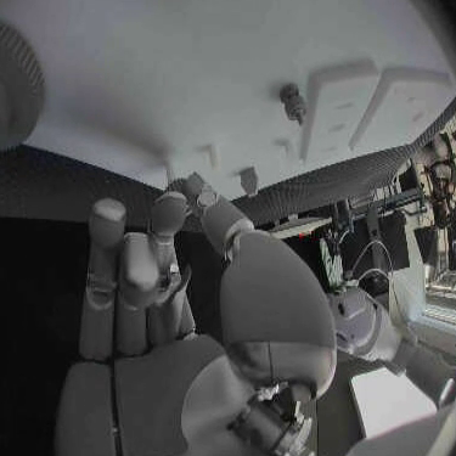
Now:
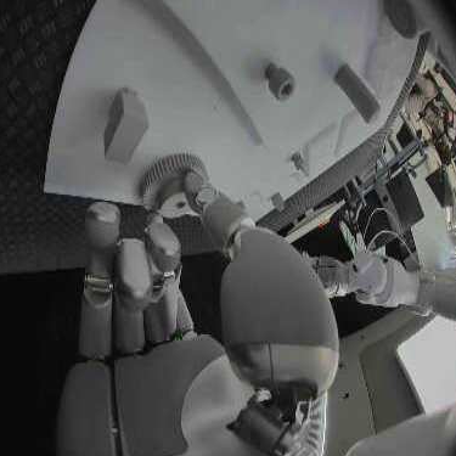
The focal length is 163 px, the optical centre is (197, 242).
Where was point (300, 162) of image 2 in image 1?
[298, 103]
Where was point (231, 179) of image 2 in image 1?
[130, 91]
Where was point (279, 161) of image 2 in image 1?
[251, 85]
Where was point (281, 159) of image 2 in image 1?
[256, 84]
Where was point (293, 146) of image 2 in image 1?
[286, 58]
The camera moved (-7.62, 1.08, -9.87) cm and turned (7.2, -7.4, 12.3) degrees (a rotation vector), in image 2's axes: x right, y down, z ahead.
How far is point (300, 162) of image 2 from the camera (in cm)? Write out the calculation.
Match in image 1: (298, 103)
Lens distortion: too large to triangulate
Depth by eye ≈ 17.4 cm
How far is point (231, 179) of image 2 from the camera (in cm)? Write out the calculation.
Match in image 1: (130, 91)
Lens distortion: too large to triangulate
Depth by eye ≈ 17.8 cm
